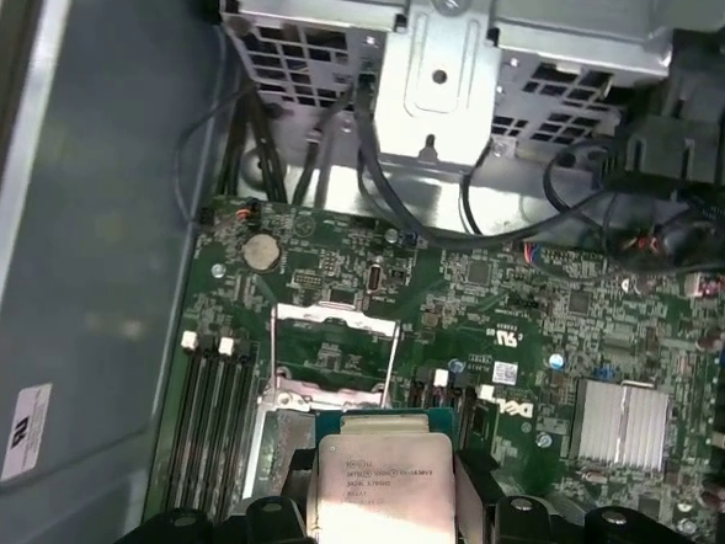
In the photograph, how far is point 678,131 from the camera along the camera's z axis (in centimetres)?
20.6

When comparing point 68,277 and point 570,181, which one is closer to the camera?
point 68,277

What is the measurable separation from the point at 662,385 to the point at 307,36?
10.22 inches

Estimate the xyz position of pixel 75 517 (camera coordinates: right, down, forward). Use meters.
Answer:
(-0.122, 0.105, 0.202)

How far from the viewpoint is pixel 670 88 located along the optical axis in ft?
0.681

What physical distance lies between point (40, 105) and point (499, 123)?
0.221m

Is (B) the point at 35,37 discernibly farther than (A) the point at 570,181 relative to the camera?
No

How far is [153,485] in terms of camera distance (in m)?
0.264

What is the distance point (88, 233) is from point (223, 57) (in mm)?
152

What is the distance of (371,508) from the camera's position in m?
0.151

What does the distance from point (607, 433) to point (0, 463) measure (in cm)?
26.8

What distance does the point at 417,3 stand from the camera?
208mm

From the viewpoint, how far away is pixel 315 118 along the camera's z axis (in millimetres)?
305

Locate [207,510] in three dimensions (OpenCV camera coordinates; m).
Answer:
(-0.085, 0.130, 0.261)

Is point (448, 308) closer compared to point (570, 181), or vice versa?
point (448, 308)

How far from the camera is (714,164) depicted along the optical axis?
0.674 feet

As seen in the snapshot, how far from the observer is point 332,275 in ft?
0.909

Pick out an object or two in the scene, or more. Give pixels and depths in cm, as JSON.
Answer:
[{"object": "green motherboard", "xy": [521, 302], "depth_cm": 27.4}]
